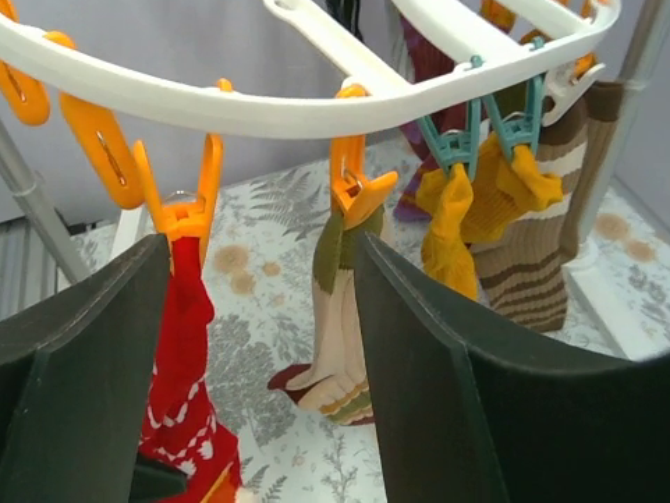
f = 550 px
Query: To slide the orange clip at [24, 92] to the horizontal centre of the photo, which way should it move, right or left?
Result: right
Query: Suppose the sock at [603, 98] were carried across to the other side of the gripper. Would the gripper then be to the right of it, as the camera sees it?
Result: yes
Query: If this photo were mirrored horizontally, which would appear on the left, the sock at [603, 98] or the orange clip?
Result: the sock
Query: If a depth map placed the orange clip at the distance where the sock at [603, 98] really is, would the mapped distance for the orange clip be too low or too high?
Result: too high
